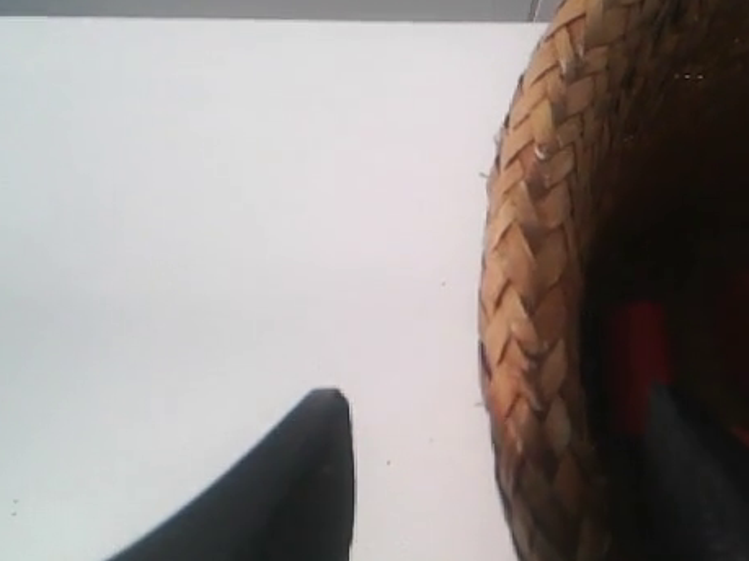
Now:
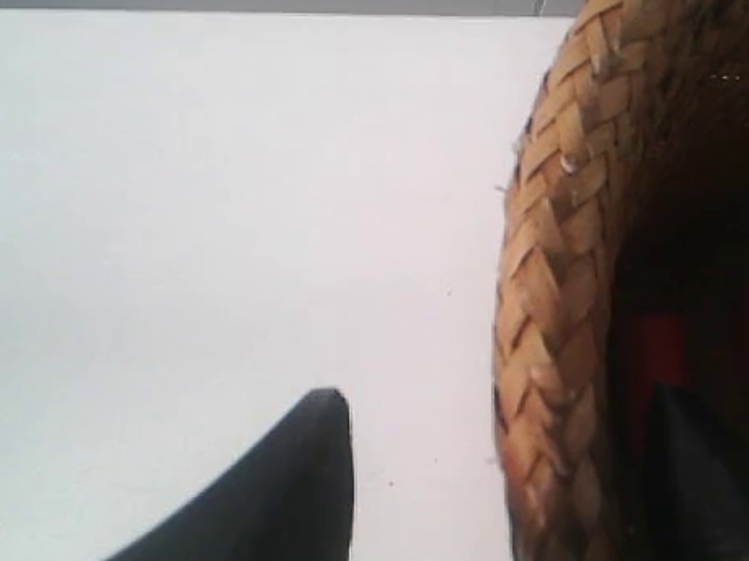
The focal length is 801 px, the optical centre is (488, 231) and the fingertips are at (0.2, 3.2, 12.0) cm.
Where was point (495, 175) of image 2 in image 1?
[480, 164]
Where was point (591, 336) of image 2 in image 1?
[562, 298]
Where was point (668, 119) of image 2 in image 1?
[634, 115]
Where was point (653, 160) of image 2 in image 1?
[624, 151]
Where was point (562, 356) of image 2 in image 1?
[536, 312]
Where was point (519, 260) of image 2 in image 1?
[500, 234]
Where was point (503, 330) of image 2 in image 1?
[487, 292]
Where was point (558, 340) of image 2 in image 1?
[534, 300]
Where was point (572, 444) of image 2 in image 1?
[546, 386]
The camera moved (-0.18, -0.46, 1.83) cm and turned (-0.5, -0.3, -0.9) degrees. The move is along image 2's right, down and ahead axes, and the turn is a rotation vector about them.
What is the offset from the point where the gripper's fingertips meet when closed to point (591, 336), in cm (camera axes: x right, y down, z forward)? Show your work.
Match in image 1: (562, 298)
Lens distortion: small
With the camera's turn undone = (562, 298) rotated by (0.5, 0.3, 0.9) degrees = (565, 292)
Parallax in y = 292 - 336 = -44 px
Pixels from centre = 292 - 231 = 61 px
Depth = (focal length * move down - pixels from centre * move ahead) / parallax = (801 * (-0.46) - 61 * 1.83) / (-44) = (-368.46 - 111.63) / (-44) = -480.09 / (-44) = 10.9 cm
Right of the camera = (x - centre x) * depth / focal length = (591 - 488) * 10.9 / 801 = 1.4 cm
Down from the camera = (y - centre y) * depth / focal length = (336 - 231) * 10.9 / 801 = 1.4 cm
From the fingertips = (right, down, depth) - fingertips = (1.4, 1.4, 10.9) - (0.2, 3.2, 12.0) = (1.2, -1.8, -1.1) cm
If I closed now, would that point be between the fingertips? no
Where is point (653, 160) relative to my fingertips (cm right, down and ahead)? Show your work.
Match in image 1: (624, 151)
Lens distortion: small
With the camera's turn undone = (624, 151) rotated by (0.5, 0.3, 0.9) degrees = (630, 146)
Parallax in x = 630 - 653 = -23 px
Pixels from centre = 630 - 488 = 142 px
Depth = (focal length * move right - pixels from centre * move ahead) / parallax = (801 * (-0.18) - 142 * 1.83) / (-23) = (-144.18 - 259.86) / (-23) = -404.04 / (-23) = 17.6 cm
Right of the camera = (x - centre x) * depth / focal length = (653 - 488) * 17.6 / 801 = 3.6 cm
Down from the camera = (y - centre y) * depth / focal length = (160 - 231) * 17.6 / 801 = -1.6 cm
From the fingertips = (right, down, depth) - fingertips = (3.6, -1.6, 17.6) - (0.2, 3.2, 12.0) = (3.4, -4.8, 5.6) cm
If I closed now, would that point be between the fingertips? no
